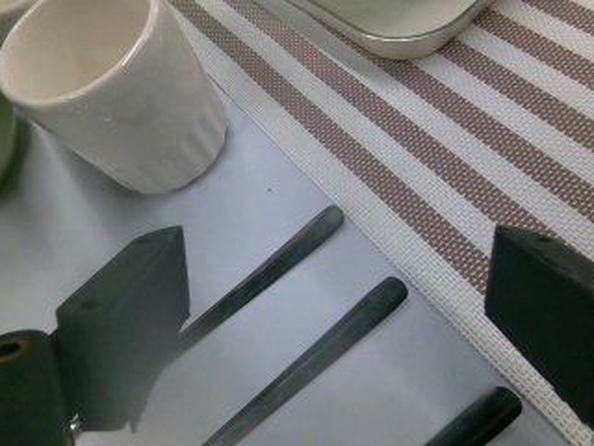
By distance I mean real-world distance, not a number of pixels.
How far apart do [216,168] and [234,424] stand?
10.6 cm

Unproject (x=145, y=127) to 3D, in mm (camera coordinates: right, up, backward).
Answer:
(-54, 34, -145)

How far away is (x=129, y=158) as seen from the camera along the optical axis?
0.510ft

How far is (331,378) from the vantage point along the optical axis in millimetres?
137

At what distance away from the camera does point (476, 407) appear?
0.400 feet

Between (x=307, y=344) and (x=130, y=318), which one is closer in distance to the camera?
(x=130, y=318)

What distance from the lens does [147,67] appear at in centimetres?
13.1

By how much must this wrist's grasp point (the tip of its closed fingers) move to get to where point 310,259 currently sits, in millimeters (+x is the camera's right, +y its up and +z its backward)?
(-5, -8, -44)

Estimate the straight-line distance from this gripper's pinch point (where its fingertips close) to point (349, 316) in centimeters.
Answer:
4.1

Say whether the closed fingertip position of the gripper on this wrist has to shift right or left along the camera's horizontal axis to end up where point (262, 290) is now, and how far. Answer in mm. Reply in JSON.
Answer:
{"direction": "left", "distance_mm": 23}

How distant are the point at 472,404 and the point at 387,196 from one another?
0.078 meters

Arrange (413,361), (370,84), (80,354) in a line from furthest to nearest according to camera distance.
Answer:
(370,84), (413,361), (80,354)

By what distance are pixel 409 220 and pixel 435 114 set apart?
50 mm

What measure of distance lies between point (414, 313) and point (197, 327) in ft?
0.267

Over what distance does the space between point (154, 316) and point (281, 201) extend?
0.312 ft

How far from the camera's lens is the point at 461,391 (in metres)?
0.126

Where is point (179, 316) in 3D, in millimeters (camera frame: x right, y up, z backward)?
(-28, -22, -95)

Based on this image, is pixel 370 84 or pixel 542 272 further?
pixel 370 84

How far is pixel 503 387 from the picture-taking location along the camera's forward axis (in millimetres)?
122

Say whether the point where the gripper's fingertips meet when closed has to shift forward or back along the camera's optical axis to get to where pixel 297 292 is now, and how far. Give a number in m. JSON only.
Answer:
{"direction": "forward", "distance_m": 0.040}

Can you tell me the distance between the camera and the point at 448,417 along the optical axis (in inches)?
4.89

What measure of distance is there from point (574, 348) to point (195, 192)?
0.151m

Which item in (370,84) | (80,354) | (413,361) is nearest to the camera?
(80,354)

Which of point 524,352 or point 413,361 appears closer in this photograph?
point 524,352

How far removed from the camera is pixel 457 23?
16.8 cm

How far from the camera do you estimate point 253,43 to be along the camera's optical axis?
211 mm

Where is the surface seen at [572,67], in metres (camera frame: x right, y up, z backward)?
(0.112, 0.063, -0.161)
